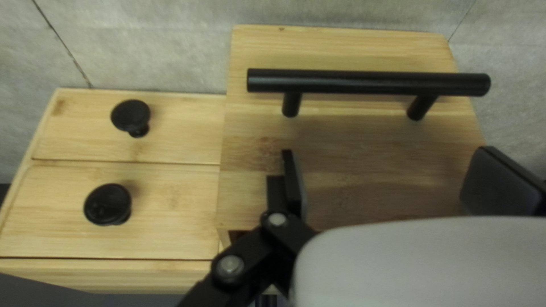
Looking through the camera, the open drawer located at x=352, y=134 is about 17.5 centimeters away.
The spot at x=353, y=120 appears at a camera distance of 17.9 centimeters.
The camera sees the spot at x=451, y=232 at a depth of 7.9 centimeters.
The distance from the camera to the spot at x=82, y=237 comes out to 21.5 centimeters.
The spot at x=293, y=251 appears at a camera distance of 9.3 centimeters.
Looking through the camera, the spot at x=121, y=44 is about 24.6 centimeters away.
